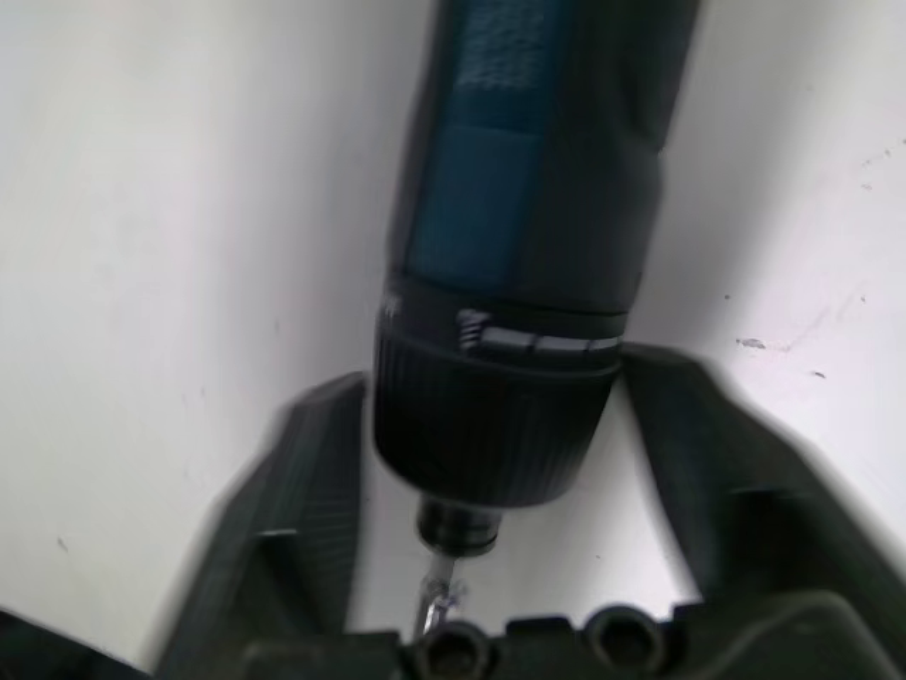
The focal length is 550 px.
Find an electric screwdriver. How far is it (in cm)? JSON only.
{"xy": [530, 184], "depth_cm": 7.8}
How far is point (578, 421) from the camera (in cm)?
9.0
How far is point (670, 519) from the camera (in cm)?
8.5
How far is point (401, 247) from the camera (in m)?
0.089
